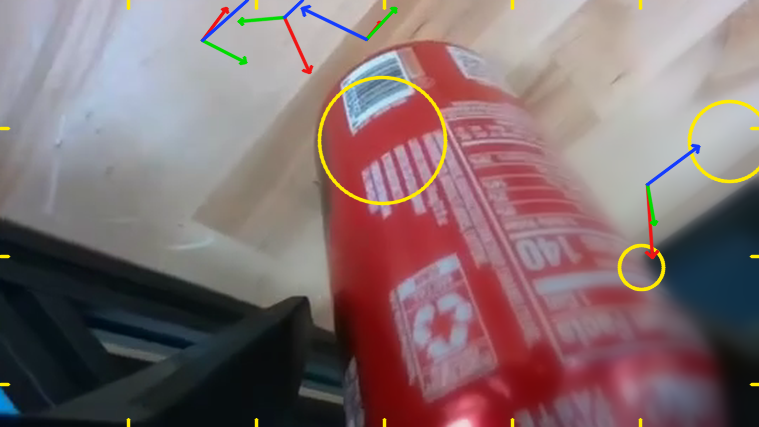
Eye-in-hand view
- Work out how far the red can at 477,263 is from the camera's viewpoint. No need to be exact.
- It's about 8 cm away.
